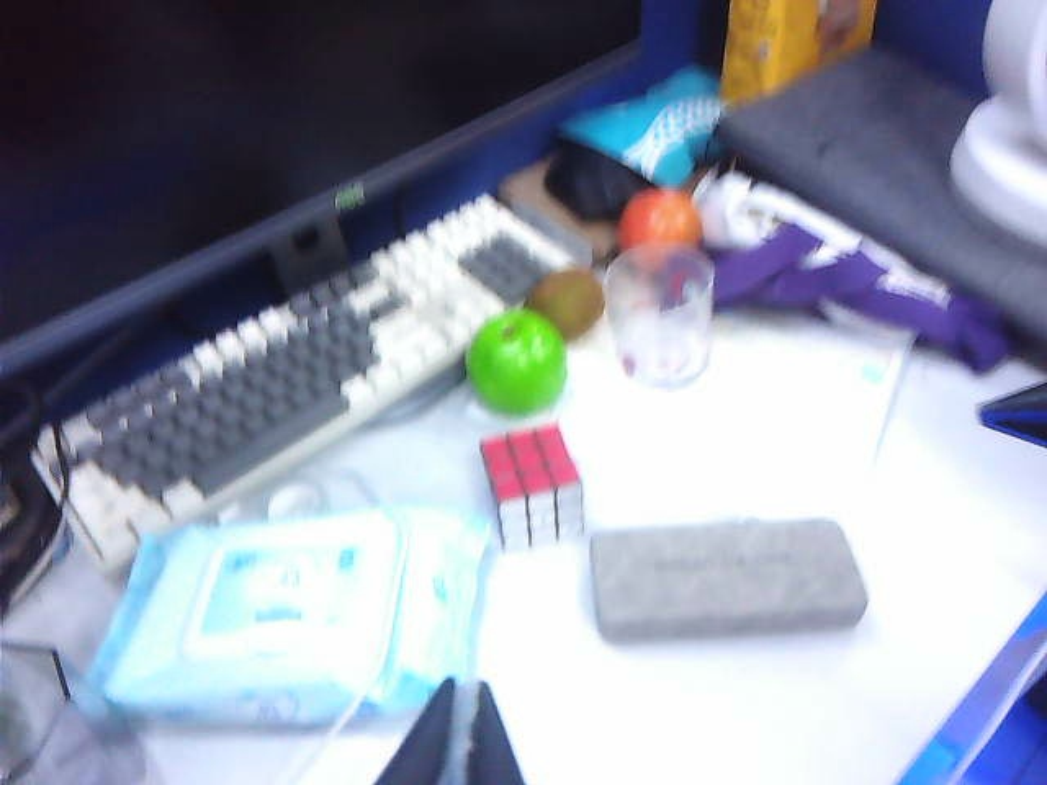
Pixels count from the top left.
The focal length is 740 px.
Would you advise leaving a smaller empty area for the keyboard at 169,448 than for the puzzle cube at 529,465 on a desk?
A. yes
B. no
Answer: B
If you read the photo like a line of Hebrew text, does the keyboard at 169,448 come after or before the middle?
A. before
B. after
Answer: B
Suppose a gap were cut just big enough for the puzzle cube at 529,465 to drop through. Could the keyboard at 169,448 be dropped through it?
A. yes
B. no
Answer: B
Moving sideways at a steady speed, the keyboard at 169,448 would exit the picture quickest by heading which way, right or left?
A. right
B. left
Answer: B
